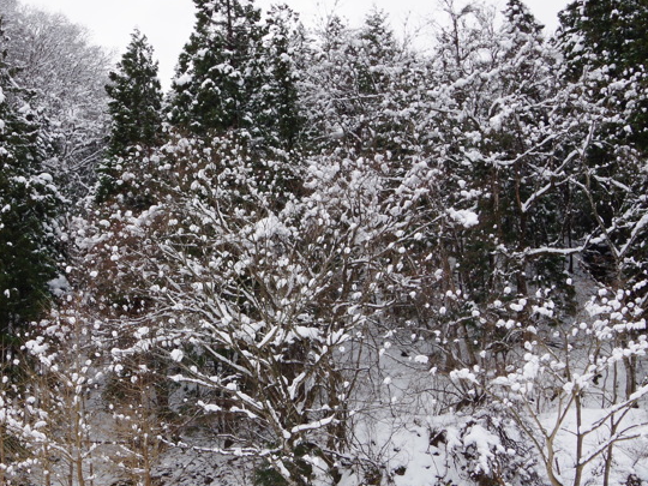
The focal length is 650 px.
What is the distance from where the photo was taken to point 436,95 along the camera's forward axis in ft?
67.2

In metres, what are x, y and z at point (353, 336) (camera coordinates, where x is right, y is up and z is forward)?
(0.68, -2.35, 16.70)

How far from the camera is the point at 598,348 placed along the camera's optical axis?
12.0m

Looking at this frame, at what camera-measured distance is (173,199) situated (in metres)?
17.3

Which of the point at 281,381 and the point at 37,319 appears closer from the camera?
the point at 281,381

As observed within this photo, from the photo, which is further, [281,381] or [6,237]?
[6,237]

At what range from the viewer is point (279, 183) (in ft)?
66.9

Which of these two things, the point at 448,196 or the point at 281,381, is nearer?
the point at 281,381

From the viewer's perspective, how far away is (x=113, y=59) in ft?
151

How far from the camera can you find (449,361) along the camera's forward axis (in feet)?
63.2

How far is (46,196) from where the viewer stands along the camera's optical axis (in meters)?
22.8

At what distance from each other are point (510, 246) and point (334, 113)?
7183mm

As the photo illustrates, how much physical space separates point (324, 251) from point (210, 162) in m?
3.77

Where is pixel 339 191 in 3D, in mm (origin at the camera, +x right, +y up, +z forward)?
(326, 1319, 16790)

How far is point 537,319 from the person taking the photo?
60.6ft

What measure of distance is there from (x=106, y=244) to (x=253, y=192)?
4332 millimetres

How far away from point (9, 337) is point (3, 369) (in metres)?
0.96

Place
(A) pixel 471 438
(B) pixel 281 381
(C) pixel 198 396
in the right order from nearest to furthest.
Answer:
(B) pixel 281 381 < (A) pixel 471 438 < (C) pixel 198 396

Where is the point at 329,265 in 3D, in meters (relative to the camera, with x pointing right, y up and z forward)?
(0.08, -0.57, 16.70)

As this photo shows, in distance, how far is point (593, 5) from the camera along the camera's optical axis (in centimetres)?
2580

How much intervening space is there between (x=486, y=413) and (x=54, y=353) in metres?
11.5

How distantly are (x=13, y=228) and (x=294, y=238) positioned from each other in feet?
32.1

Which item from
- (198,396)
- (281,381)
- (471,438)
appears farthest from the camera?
(198,396)
